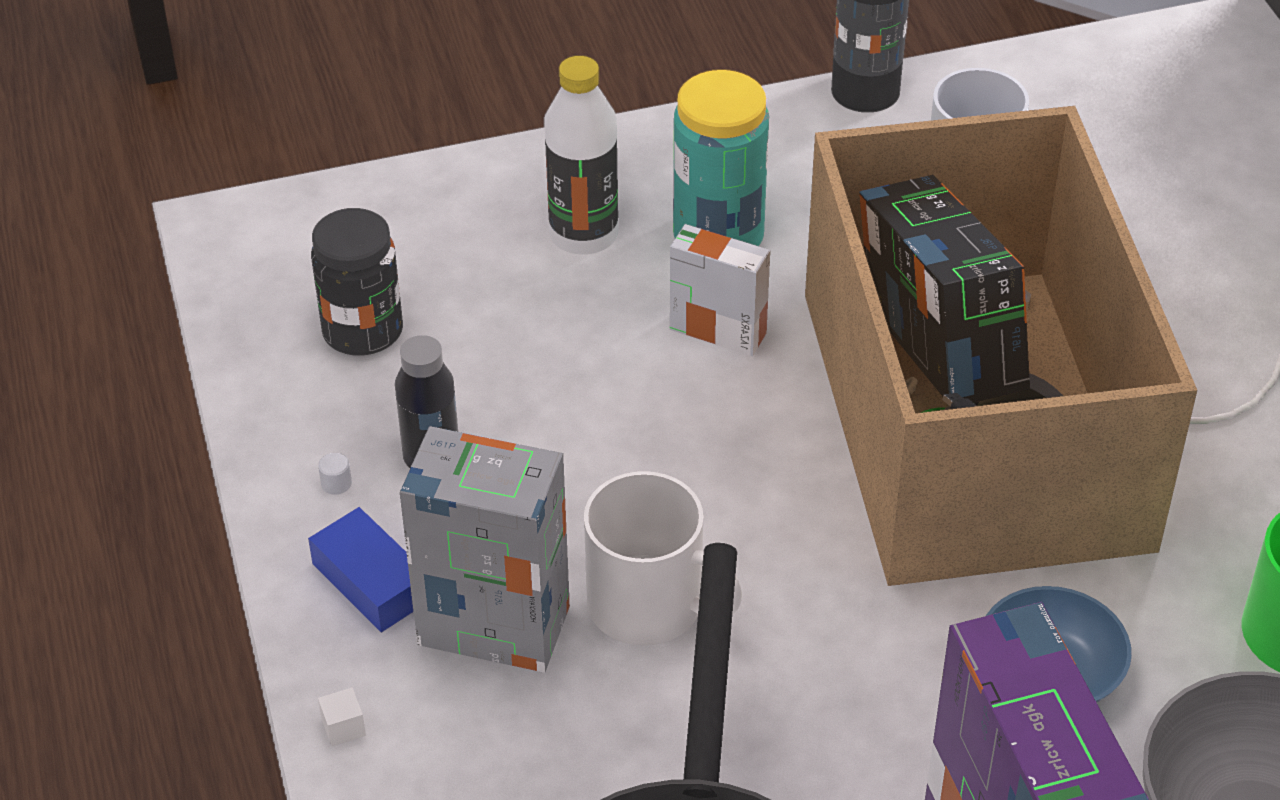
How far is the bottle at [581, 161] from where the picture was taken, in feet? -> 6
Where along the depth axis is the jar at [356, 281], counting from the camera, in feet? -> 6
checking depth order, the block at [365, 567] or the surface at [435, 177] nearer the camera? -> block at [365, 567]
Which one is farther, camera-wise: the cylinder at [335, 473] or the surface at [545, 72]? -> surface at [545, 72]
